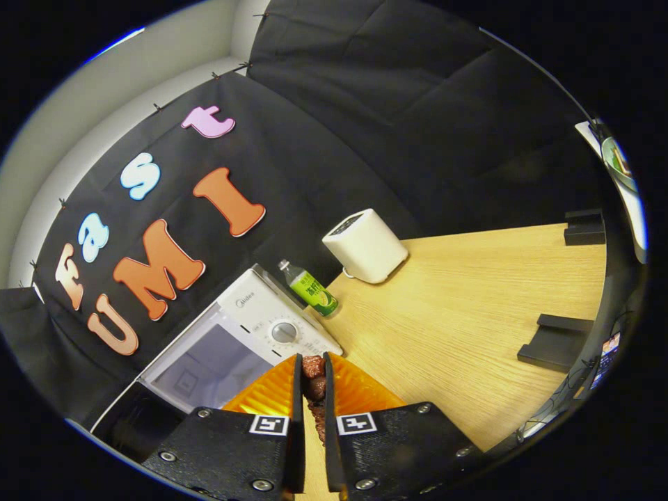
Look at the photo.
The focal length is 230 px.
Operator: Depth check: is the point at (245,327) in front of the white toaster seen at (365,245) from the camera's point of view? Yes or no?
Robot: Yes
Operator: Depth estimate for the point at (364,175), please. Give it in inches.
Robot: The depth is 35.3 inches.
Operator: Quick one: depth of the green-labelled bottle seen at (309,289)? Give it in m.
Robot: Its depth is about 0.550 meters.
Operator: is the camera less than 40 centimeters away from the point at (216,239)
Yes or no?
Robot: No
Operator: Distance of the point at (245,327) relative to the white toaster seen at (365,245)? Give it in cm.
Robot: About 31.1 centimeters.
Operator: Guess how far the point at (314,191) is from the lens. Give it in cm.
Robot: The depth is 84.5 centimeters.
